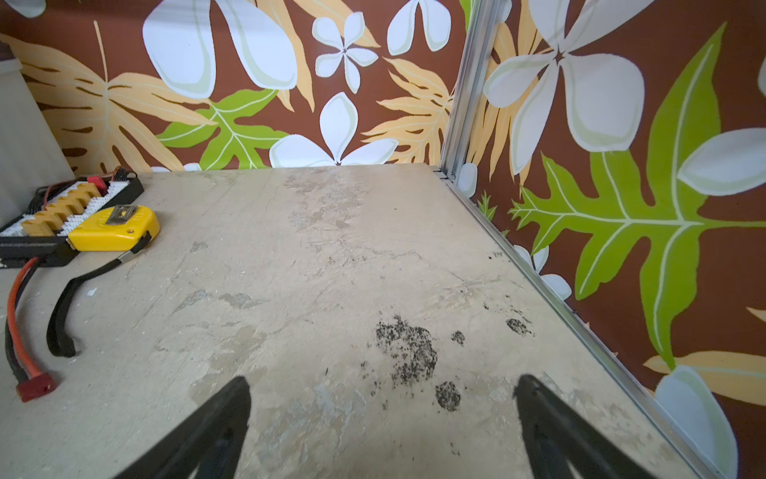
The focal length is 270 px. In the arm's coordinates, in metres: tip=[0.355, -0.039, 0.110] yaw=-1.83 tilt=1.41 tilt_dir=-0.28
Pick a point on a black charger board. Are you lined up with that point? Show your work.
Black charger board: pixel (62, 208)
Spot straight below the gripper: below the image
Gap right in the image ≈ -0.323 m
Gap up in the image ≈ 0.201 m
Image right, in the arm's axes = (cos(yaw), sin(yaw)) = (cos(-1.83), sin(-1.83)) = (-0.256, -0.967)
Image up, in the arm's axes = (-sin(yaw), cos(yaw)) = (0.967, -0.256)
Move = gap right × image right + gap up × image up = -0.323 × (-0.256, -0.967) + 0.201 × (0.967, -0.256) = (0.277, 0.261) m
Target = tip + move = (0.355, -0.039) + (0.277, 0.261) = (0.632, 0.222) m
Length of the move = √(0.277² + 0.261²) = 0.381 m
Lined up (within 0.02 m)? 0.381 ≥ 0.02, so no
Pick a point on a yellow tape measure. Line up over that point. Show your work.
Yellow tape measure: pixel (114, 230)
Spot straight below the gripper: below the image
Gap right in the image ≈ -0.253 m
Gap up in the image ≈ 0.173 m
Image right, in the arm's axes = (cos(yaw), sin(yaw)) = (cos(-1.83), sin(-1.83)) = (-0.256, -0.967)
Image up, in the arm's axes = (-sin(yaw), cos(yaw)) = (0.967, -0.256)
Move = gap right × image right + gap up × image up = -0.253 × (-0.256, -0.967) + 0.173 × (0.967, -0.256) = (0.232, 0.200) m
Target = tip + move = (0.355, -0.039) + (0.232, 0.200) = (0.587, 0.161) m
Length of the move = √(0.232² + 0.200²) = 0.306 m
Lined up before the move (within 0.02 m)? 0.306 ≥ 0.02, so no
